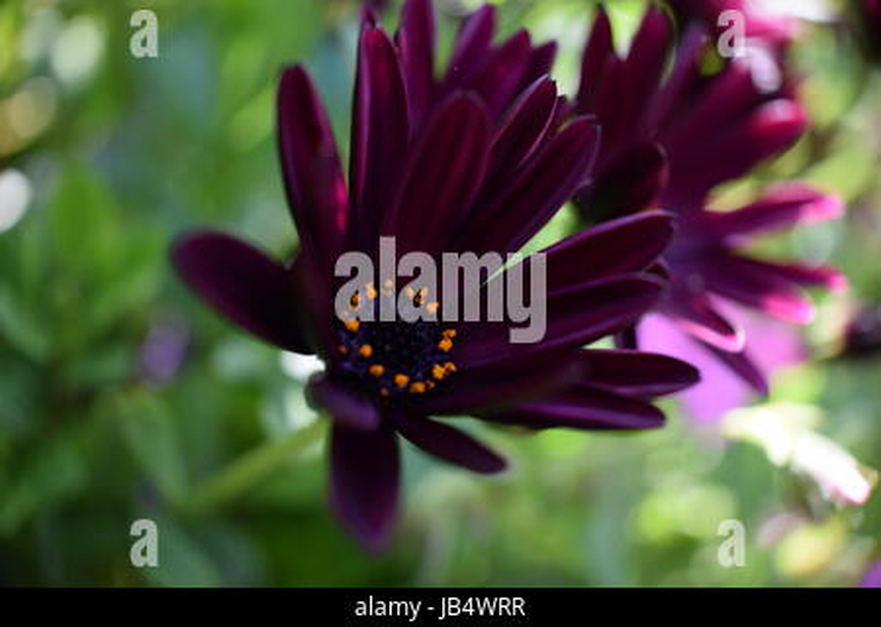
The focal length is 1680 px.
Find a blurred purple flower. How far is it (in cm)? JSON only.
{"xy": [688, 169], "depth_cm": 21.1}
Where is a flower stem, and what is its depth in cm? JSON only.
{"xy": [251, 469], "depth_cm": 19.7}
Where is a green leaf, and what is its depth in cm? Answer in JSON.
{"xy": [153, 441], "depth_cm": 20.7}
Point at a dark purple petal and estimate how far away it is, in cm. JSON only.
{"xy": [376, 132], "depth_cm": 17.9}
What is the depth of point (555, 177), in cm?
17.7
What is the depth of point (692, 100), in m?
0.213
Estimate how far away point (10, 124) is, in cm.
25.1
